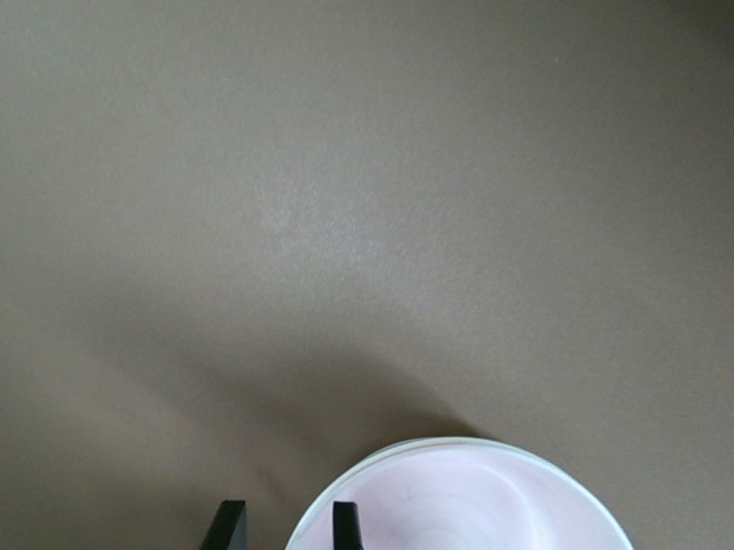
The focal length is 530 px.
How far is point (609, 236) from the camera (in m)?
0.201
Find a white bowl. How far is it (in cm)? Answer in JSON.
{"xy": [471, 507], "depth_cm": 20.4}
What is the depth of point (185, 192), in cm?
20.8
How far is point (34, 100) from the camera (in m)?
0.207
